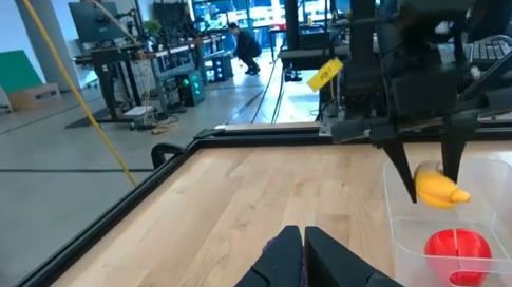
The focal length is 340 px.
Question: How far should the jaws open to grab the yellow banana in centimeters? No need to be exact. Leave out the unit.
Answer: 3

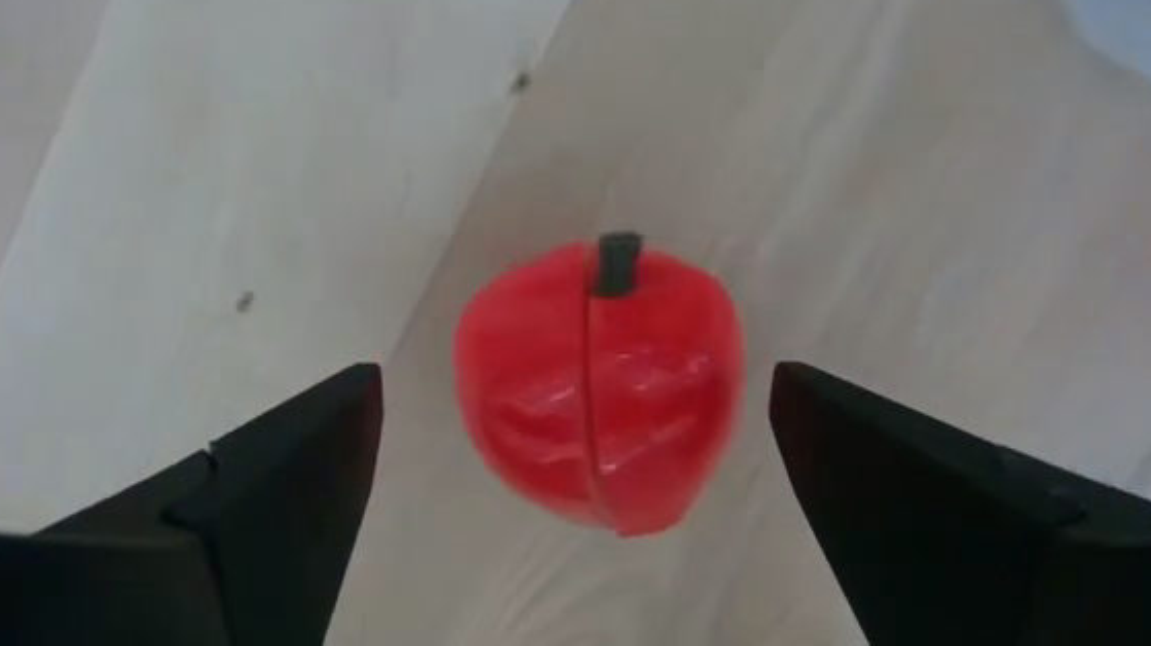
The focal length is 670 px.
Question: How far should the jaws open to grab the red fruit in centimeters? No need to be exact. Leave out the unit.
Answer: 5

